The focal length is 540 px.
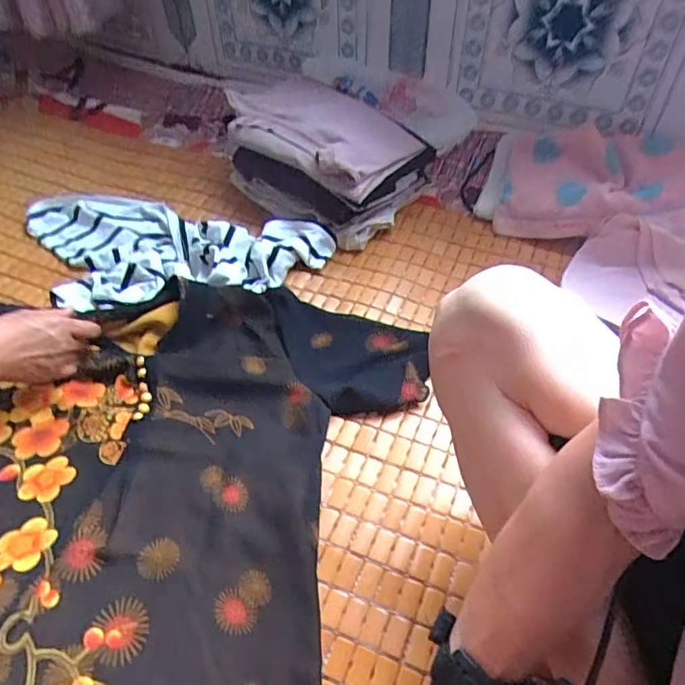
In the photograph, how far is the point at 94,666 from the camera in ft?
1.532

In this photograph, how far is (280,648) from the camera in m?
0.476

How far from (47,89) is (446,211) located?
3.044 ft

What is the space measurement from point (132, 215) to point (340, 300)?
0.391 meters

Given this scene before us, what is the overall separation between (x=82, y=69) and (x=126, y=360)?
891 mm

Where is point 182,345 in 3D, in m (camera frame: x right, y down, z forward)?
(-0.205, 0.004, 0.693)

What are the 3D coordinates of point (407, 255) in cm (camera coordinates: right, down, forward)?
(9.7, -13.1, 81.7)

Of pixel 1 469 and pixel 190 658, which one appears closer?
pixel 190 658

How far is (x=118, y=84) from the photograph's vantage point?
123.5cm

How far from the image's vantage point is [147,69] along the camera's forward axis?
1244 mm

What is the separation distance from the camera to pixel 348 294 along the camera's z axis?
2.522 ft

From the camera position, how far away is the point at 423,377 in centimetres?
65.8

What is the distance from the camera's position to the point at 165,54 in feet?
3.854

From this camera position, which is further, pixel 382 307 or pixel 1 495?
pixel 382 307

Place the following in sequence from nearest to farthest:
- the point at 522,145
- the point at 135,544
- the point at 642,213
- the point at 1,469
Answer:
1. the point at 135,544
2. the point at 1,469
3. the point at 642,213
4. the point at 522,145

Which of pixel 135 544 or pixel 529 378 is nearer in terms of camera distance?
pixel 529 378

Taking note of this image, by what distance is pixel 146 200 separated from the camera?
91.3 centimetres

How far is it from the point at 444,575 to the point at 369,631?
0.086 metres

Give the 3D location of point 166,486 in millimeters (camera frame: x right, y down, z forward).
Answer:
(-186, 152, 576)

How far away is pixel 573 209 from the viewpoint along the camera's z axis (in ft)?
2.569

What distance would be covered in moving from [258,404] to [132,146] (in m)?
0.697

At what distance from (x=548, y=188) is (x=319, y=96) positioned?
421 millimetres

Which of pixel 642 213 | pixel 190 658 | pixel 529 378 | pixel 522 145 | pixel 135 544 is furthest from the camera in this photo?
pixel 522 145
